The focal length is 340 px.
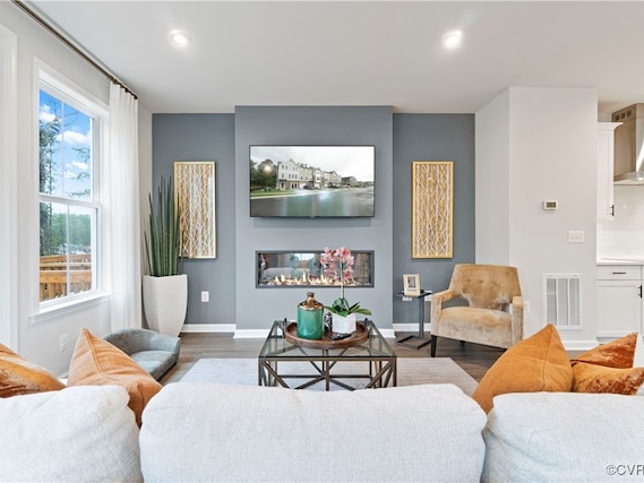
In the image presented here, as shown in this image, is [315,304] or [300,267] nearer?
[315,304]

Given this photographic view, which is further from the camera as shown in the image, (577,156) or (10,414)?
(577,156)

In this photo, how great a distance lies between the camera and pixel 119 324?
3.07 m

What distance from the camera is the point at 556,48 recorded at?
270cm

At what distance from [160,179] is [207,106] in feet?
3.39

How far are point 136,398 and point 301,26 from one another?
2449 millimetres

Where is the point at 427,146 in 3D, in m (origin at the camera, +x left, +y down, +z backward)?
(-1.28, -1.16, -4.16)

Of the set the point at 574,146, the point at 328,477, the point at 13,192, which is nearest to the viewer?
the point at 328,477

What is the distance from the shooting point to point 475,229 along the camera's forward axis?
415 cm

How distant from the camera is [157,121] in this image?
400cm

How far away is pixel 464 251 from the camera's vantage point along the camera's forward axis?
4160 mm

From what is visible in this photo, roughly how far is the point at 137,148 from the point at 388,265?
295 cm

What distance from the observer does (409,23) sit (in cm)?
233

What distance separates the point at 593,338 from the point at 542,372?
3491mm

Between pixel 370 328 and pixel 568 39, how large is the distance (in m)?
2.62

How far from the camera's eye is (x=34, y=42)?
2.24 meters

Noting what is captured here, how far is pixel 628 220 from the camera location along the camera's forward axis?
4161mm

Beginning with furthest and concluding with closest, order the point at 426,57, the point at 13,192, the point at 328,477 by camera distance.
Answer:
the point at 426,57 → the point at 13,192 → the point at 328,477

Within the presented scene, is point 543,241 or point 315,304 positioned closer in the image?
point 315,304

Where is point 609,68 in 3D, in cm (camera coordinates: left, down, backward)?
(-253, -153, -305)

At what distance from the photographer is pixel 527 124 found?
136 inches

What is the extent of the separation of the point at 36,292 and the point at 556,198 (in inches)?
180

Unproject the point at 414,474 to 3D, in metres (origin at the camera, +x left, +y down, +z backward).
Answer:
(-0.17, 0.43, -0.63)
